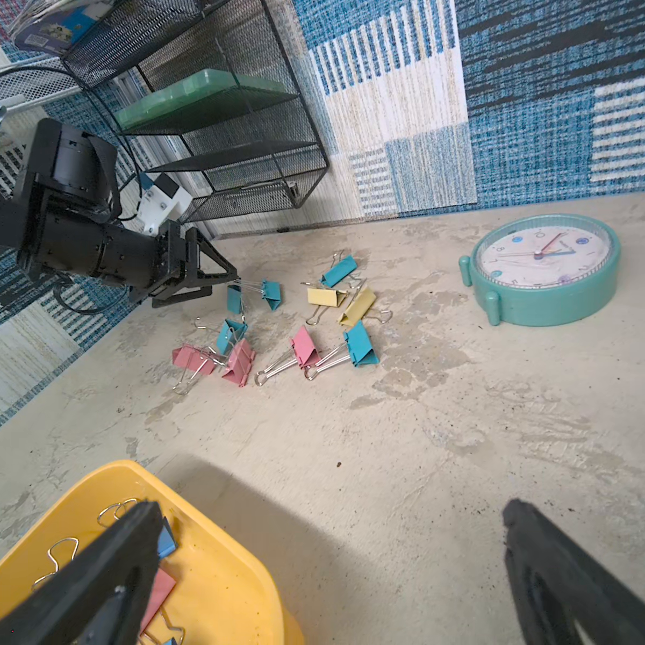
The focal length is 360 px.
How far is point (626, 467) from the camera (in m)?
0.229
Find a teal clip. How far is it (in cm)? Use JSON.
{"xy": [346, 265], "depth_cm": 52.1}
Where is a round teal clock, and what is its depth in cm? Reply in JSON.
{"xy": [539, 270], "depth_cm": 33.8}
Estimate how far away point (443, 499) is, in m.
0.254
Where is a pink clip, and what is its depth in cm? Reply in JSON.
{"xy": [238, 366], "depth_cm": 42.7}
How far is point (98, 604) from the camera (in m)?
0.072
